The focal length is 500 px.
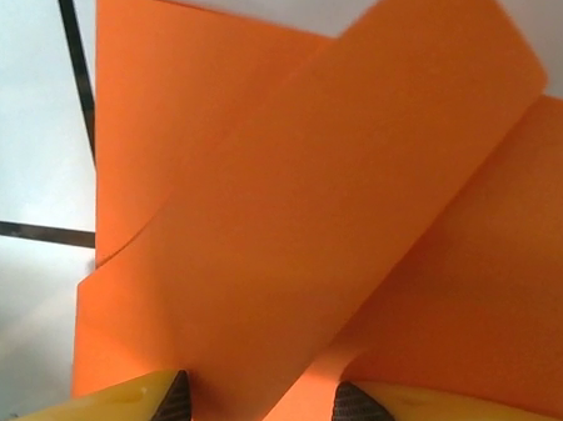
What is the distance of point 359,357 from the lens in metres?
0.08

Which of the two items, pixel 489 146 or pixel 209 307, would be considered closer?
pixel 489 146

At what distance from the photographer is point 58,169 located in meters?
0.10

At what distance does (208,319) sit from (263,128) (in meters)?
0.04

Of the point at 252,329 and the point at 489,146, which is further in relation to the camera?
the point at 252,329

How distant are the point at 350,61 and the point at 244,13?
0.02 m

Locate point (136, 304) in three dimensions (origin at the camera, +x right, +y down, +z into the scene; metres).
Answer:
(-0.029, 0.019, 0.098)

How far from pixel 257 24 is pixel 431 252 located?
0.136 feet

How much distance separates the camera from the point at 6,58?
0.319ft

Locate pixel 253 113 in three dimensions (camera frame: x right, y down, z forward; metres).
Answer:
(-0.004, -0.015, 0.076)

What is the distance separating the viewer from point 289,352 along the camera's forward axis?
0.09 metres

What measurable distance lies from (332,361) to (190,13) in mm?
62

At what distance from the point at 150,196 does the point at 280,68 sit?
0.118 feet

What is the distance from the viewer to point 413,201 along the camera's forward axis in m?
0.07

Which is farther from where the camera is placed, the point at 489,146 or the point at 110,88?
the point at 110,88

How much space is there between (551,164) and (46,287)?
0.11 metres

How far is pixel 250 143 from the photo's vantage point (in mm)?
78

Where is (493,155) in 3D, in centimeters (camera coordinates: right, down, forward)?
(2.7, -0.7, 6.4)

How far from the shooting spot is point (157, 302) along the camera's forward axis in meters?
0.10

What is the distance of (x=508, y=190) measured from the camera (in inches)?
2.53

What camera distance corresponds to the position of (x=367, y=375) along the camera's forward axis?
0.08 metres
